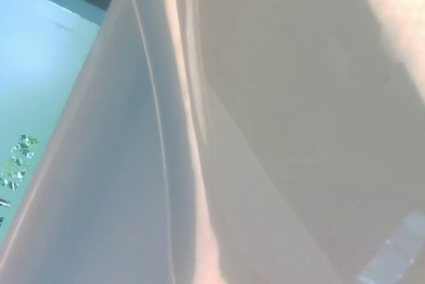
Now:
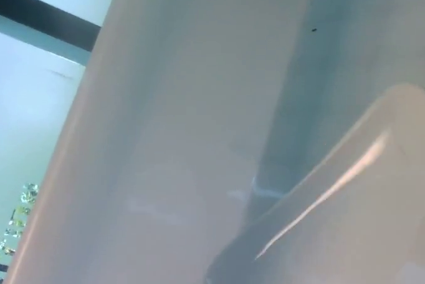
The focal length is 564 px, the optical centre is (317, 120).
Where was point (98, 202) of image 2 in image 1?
[112, 150]
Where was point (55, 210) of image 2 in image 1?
[70, 153]
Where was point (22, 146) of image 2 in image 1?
[20, 95]
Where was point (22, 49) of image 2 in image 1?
out of view
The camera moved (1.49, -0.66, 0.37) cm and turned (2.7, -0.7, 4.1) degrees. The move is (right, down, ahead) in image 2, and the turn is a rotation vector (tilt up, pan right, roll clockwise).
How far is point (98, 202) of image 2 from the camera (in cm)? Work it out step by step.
Same point in image 1: (112, 150)
Lens distortion: small
Corrected for the turn = (112, 150) rotated by (-2.7, 0.7, -4.1) degrees = (123, 191)
Parallax in x = 123 - 98 = 25 px
Pixels from centre = 123 - 317 = -194 px
Depth = (focal length · move right - pixels from centre · move ahead) / parallax = (564 · 1.49 - (-194) · 0.37) / 25 = (840.36 - (-71.78)) / 25 = 912.14 / 25 = 36.5 cm
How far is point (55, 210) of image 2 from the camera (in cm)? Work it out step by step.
Same point in image 1: (70, 153)
Lens distortion: small
Corrected for the turn = (70, 153) rotated by (-2.7, 0.7, -4.1) degrees = (81, 197)
Parallax in x = 81 - 55 = 26 px
Pixels from centre = 81 - 317 = -236 px
Depth = (focal length · move right - pixels from centre · move ahead) / parallax = (564 · 1.49 - (-236) · 0.37) / 26 = (840.36 - (-87.32)) / 26 = 927.68 / 26 = 35.7 cm
